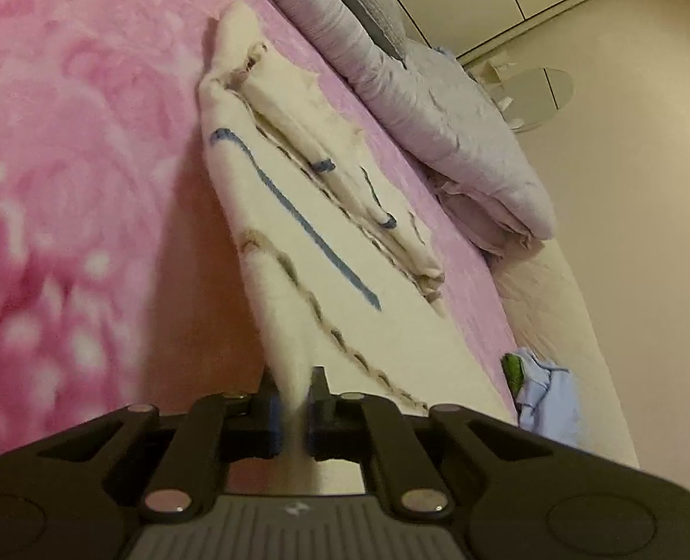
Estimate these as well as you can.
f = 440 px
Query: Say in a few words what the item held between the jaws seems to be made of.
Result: Soft knitted fabric
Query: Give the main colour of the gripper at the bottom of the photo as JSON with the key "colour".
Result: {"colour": "black"}
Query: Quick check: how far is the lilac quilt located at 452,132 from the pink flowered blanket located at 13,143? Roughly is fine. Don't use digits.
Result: forty inches
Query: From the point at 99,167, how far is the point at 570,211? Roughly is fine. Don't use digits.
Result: sixty-nine inches
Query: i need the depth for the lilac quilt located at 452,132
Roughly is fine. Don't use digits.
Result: forty-one inches
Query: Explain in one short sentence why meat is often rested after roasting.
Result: Resting lets the juices settle back through the meat, so it stays moist when cut.
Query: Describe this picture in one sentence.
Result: A black gripper holds the edge of a cream knitted garment with blue and brown stripes, lying on a pink patterned blanket with bedding bunched up behind it.
